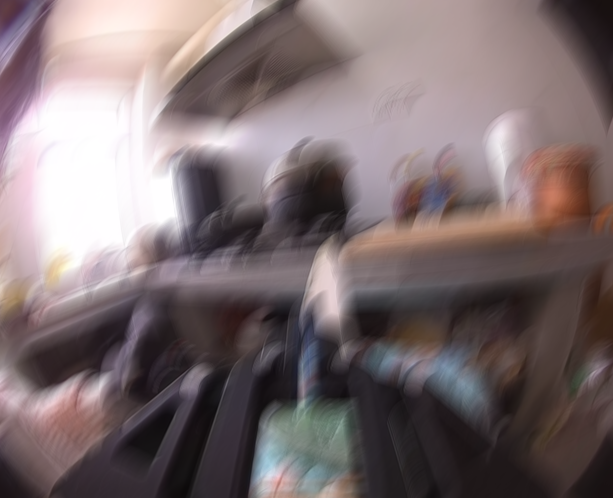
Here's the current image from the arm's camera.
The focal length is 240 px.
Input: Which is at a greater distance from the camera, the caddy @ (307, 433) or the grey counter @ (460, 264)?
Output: the grey counter
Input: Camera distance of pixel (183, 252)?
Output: 128.3cm
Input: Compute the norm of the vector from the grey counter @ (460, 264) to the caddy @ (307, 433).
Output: 37.2cm
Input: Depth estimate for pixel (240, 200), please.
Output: 135.4cm
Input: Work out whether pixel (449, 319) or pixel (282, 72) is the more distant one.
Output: pixel (282, 72)
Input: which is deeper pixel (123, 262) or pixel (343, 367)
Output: pixel (123, 262)
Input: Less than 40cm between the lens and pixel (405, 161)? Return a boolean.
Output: false
